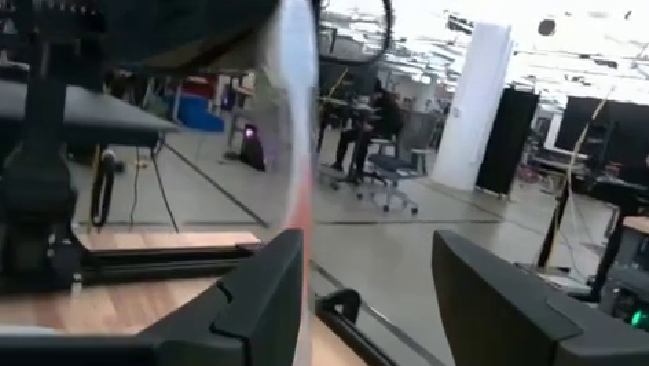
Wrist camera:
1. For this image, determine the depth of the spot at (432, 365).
222cm
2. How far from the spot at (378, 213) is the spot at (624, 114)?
228cm
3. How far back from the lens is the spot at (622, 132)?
297cm
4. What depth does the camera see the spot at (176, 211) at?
332cm
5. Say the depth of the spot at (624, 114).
297cm
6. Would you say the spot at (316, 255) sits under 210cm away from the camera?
No
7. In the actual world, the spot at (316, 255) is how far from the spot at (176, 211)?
109cm
